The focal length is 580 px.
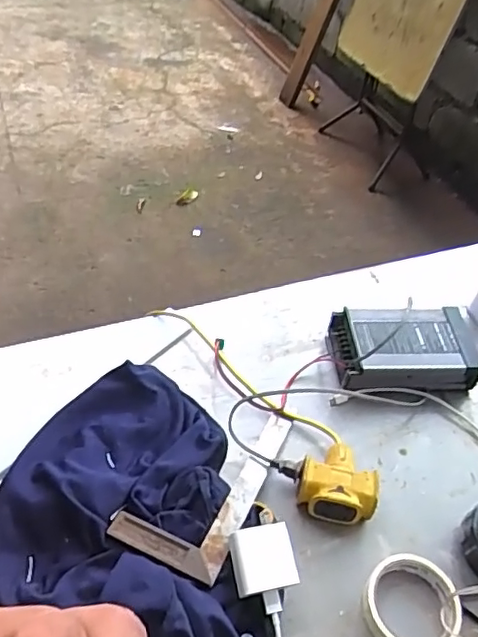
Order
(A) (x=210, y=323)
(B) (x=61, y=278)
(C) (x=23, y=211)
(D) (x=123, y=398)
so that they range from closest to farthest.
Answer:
1. (D) (x=123, y=398)
2. (A) (x=210, y=323)
3. (B) (x=61, y=278)
4. (C) (x=23, y=211)

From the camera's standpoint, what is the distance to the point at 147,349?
0.784m

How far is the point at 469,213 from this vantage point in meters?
2.368

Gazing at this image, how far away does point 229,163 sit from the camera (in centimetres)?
257.2

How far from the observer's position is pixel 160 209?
2317 mm

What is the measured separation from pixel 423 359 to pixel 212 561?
36.3 cm

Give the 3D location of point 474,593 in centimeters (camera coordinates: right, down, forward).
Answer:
(22.7, 26.5, 55.5)

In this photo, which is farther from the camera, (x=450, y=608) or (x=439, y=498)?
(x=439, y=498)

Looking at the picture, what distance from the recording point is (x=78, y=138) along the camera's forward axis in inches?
106.84

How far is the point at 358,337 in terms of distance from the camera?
763mm

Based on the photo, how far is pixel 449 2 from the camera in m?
1.956

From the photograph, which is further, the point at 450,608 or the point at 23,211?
the point at 23,211

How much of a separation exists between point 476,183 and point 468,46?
51.2 cm

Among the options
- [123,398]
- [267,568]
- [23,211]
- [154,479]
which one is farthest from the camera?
[23,211]

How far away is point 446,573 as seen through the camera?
0.593 meters

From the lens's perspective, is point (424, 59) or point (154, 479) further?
point (424, 59)

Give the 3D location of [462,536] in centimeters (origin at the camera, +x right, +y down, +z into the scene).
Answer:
(23.7, 23.1, 61.3)

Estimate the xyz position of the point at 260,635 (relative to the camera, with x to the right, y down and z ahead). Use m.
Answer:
(0.020, 0.292, 0.535)

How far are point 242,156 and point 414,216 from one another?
0.814m

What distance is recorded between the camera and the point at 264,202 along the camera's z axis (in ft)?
7.881

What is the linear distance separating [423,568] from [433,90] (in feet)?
7.101

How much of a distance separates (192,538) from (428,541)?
25.5 cm

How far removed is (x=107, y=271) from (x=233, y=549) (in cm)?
165.0
